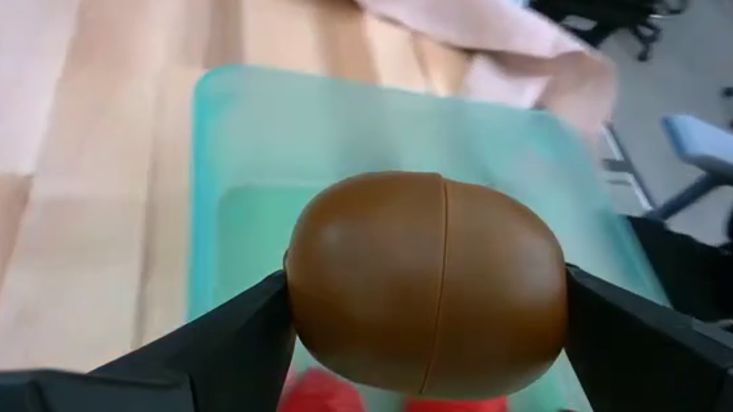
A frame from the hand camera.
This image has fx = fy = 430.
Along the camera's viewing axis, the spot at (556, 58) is 30.7 cm out.
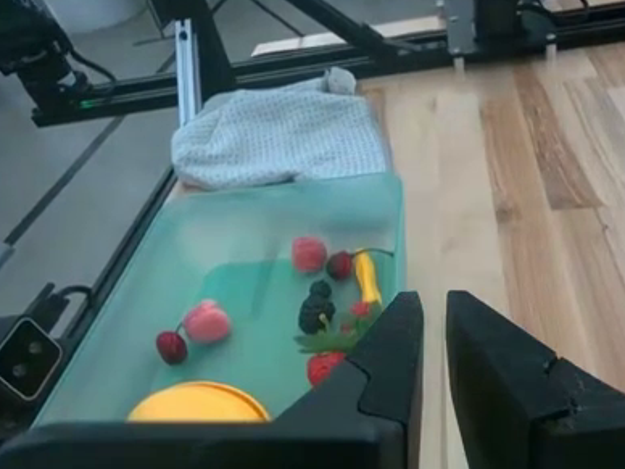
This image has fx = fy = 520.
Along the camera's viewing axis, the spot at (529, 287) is 34.5 cm out.
